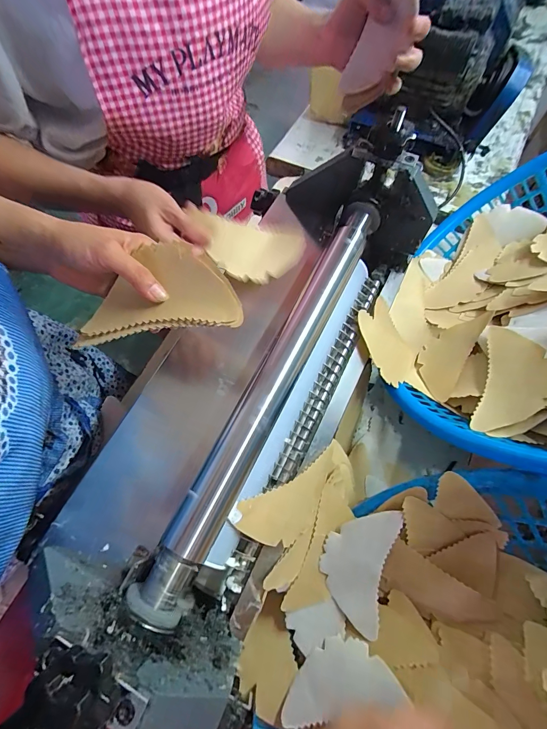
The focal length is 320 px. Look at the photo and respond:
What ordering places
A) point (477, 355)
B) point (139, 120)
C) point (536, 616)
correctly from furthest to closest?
point (477, 355) > point (139, 120) > point (536, 616)

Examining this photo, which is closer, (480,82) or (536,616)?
(536,616)

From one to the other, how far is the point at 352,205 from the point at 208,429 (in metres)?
0.339

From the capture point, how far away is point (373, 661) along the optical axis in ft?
1.147

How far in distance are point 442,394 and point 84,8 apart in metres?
0.556

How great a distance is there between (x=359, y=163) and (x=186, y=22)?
21.0 centimetres

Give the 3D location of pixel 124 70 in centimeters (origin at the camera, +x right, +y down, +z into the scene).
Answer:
(-14.7, -28.8, 32.0)

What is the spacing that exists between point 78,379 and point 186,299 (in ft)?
0.834

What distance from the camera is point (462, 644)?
13.01 inches

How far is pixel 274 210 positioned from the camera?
463 millimetres

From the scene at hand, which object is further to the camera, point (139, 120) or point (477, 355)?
point (477, 355)

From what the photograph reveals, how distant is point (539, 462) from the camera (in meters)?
0.291

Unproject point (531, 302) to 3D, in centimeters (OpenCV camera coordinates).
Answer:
(34.6, -8.3, 44.3)

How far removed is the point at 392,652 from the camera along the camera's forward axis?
352 millimetres

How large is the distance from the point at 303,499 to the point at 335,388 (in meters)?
0.133

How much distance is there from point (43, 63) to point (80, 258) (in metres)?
0.223

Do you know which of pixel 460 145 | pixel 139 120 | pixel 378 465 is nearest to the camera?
pixel 139 120

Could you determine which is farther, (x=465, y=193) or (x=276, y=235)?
(x=465, y=193)

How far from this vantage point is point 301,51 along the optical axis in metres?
0.465

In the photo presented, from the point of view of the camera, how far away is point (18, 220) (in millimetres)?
278

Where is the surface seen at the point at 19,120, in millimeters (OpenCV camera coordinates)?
(-280, -269, 356)

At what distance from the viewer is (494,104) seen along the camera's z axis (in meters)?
0.579

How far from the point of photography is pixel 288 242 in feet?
1.339
